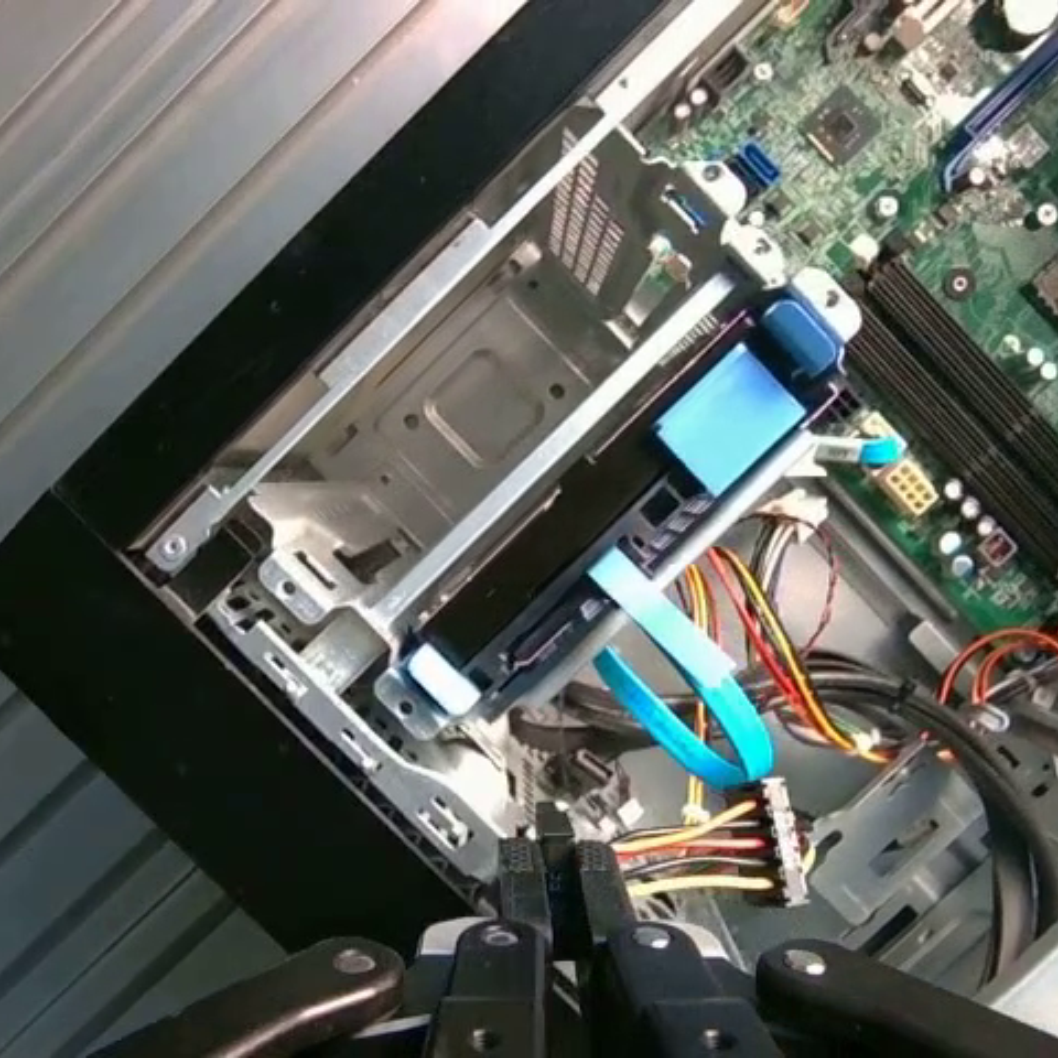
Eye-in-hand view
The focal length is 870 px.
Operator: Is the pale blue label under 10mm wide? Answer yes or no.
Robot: no
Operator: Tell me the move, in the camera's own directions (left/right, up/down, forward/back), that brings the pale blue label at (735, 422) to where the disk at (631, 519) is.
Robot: 21mm left, then 21mm down, then 6mm forward
